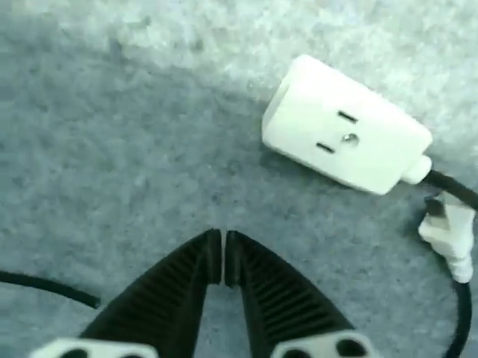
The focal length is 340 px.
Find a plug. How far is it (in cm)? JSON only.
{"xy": [324, 121], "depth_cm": 11.6}
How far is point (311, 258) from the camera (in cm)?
15.9
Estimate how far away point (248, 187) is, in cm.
14.4
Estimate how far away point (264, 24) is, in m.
0.12
